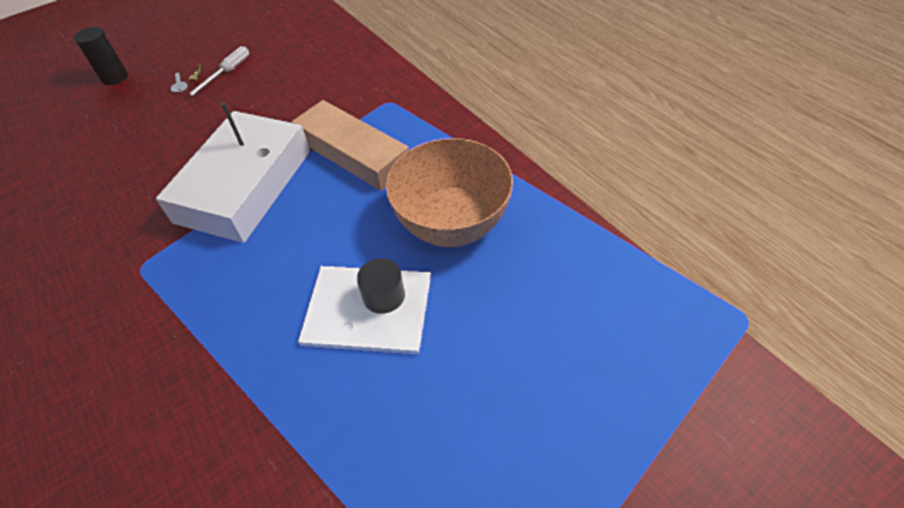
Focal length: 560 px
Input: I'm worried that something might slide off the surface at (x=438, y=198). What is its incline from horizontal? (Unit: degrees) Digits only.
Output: 1
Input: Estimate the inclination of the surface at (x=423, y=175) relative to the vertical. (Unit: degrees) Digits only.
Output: 26
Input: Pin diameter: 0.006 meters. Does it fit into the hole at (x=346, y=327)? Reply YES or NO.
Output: YES
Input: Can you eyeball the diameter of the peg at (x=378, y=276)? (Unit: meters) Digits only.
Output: 0.050
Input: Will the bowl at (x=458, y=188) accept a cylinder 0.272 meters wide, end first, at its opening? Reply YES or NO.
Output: NO
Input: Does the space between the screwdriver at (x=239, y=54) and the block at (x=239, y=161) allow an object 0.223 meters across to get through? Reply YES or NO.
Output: NO
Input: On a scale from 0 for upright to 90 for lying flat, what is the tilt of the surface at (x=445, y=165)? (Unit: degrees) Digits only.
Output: 24
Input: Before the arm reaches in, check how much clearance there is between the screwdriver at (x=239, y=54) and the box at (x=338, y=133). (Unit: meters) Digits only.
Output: 0.219
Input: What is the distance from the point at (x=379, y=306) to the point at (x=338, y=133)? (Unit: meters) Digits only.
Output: 0.292
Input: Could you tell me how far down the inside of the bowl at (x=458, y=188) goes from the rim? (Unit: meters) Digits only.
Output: 0.064
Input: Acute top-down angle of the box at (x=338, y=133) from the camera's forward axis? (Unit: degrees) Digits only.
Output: 47
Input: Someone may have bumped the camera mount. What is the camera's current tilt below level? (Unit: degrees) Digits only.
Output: 53
